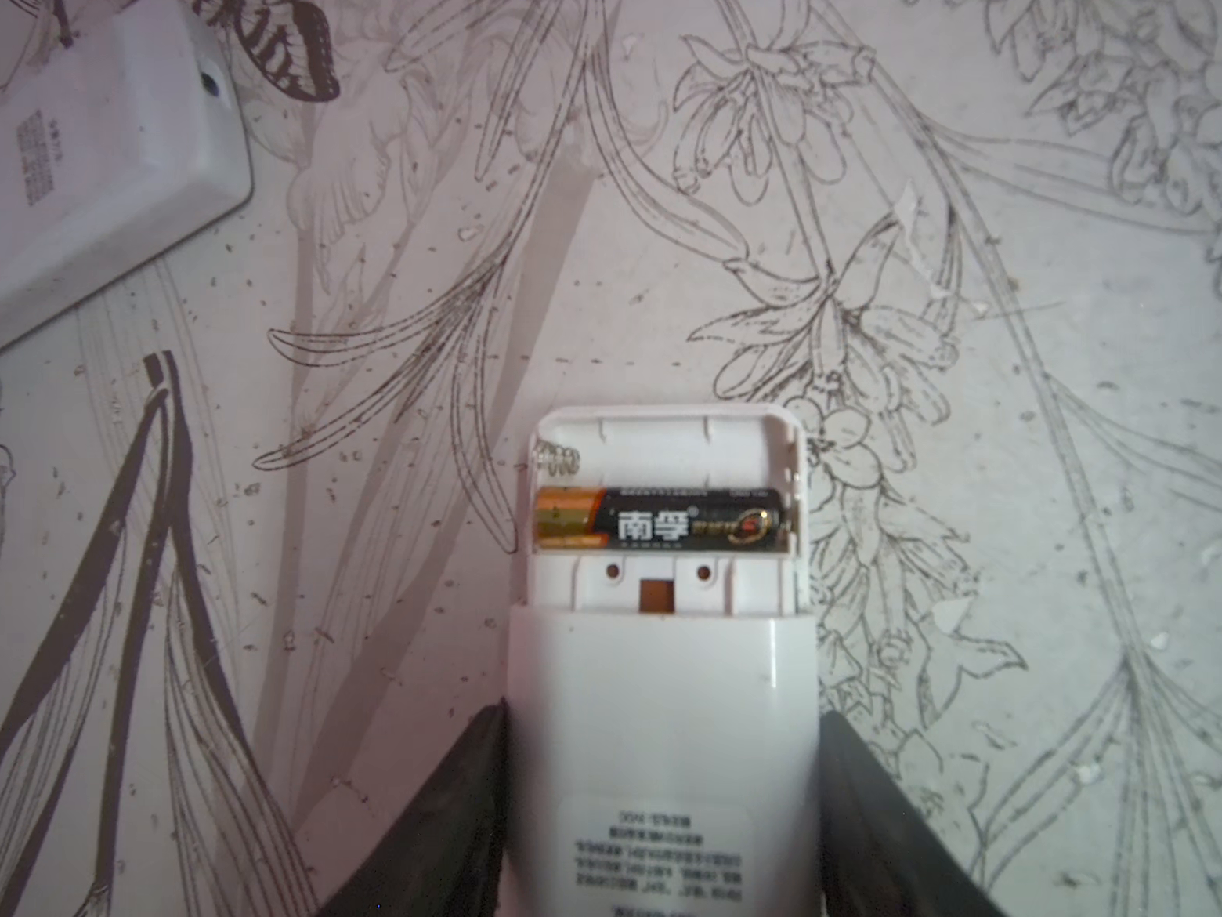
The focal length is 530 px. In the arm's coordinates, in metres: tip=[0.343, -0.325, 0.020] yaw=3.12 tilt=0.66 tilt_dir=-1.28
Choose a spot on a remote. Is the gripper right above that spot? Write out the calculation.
Remote: pixel (662, 715)
Going straight down, the gripper lands at: (654, 747)
Offset right in the picture ≈ 0.004 m
Offset up in the picture ≈ 0.008 m
Picture right, in the arm's axes = (cos(yaw), sin(yaw)) = (cos(3.12), sin(3.12)) = (-1.000, 0.022)
Picture up, in the arm's axes = (-sin(yaw), cos(yaw)) = (-0.022, -1.000)
Move = offset right · picture right + offset up · picture up = 0.004 · (-1.000, 0.022) + 0.008 · (-0.022, -1.000) = (-0.004, -0.008) m
New position = tip + move = (0.343, -0.325) + (-0.004, -0.008) = (0.339, -0.333) m
Distance to move = √((-0.004)² + (-0.008)²) = 0.009 m
Lined up (within 0.02 m)? 0.009 < 0.02, so yes
